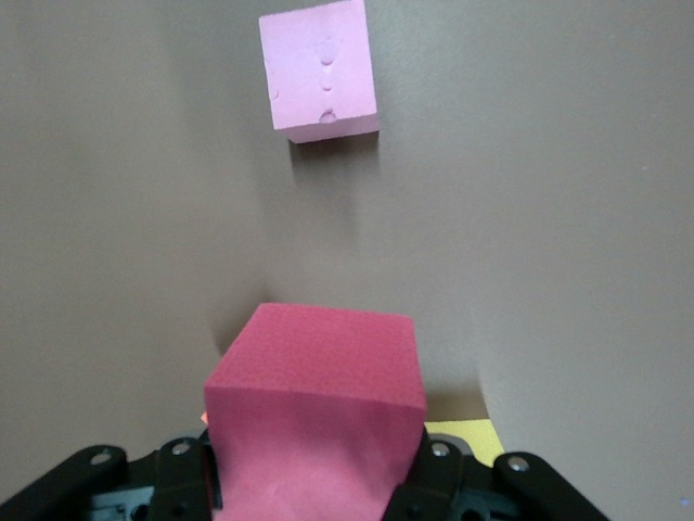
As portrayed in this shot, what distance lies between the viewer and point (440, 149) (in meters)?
0.292

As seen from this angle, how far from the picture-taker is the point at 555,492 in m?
0.096

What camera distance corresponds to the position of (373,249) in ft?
1.010

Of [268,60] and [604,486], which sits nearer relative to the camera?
[268,60]

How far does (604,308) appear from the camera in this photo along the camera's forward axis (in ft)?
0.992

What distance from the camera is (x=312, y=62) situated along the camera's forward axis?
234mm

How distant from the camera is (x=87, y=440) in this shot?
0.355m

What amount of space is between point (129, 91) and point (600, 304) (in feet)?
1.225

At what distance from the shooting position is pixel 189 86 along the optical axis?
298 millimetres

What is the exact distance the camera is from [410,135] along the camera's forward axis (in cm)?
29.2

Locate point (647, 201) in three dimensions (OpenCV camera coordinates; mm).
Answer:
(205, -44, 287)

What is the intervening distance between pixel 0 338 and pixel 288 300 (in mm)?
245

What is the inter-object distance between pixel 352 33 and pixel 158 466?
8.77 inches

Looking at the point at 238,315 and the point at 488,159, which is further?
the point at 238,315

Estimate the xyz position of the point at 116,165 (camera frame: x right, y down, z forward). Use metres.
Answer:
(-0.174, -0.074, 0.311)

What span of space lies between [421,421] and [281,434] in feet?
0.127

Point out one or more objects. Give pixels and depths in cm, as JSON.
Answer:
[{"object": "pale pink block", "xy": [319, 71], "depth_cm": 23.4}, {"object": "red block", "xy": [315, 418], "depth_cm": 11.3}]
